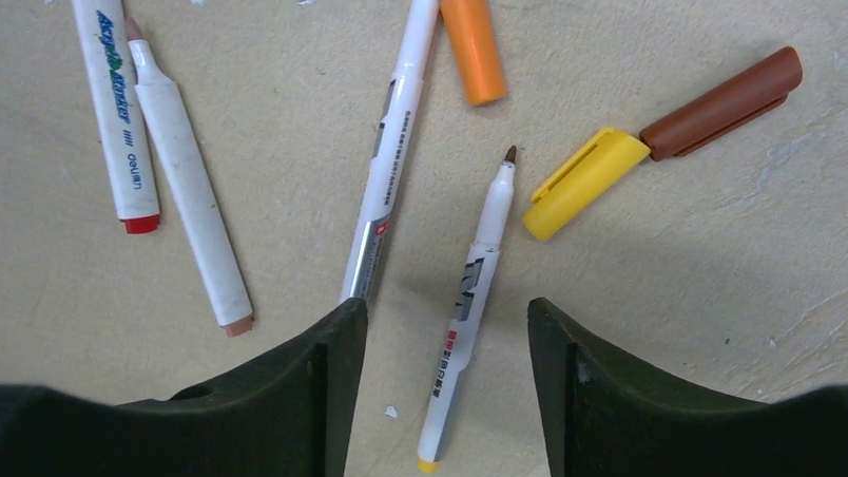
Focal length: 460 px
Prompt: Imagine showing someone this image flipped left-to-right; which object would they see farther left, the yellow cap near (612, 153) or the orange cap near (471, 57)?
Response: the yellow cap

Prompt: In pixel coordinates, is x of the orange cap near (471, 57) minus x of the yellow cap near (612, 153) negative or positive?
Response: negative

Prompt: After a vertical cut through the gripper's center, which piece, right or left, should I keep to hold on to the dark red-brown cap near (751, 94)?
Response: right

Prompt: Sweeping left in the camera image, does the gripper travel away from or toward the dark red-brown cap near (751, 94)?
Response: away from

